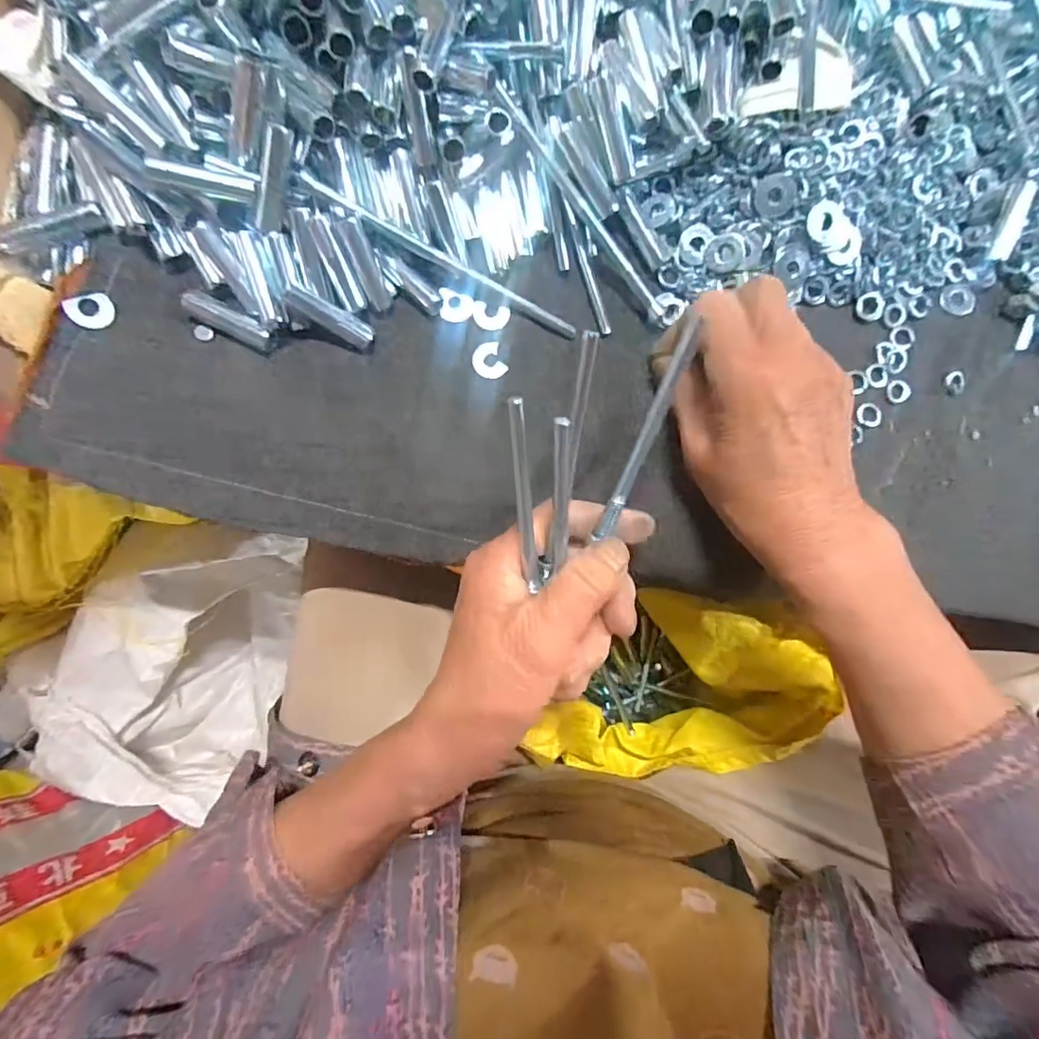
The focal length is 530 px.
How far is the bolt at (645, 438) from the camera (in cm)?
22.0
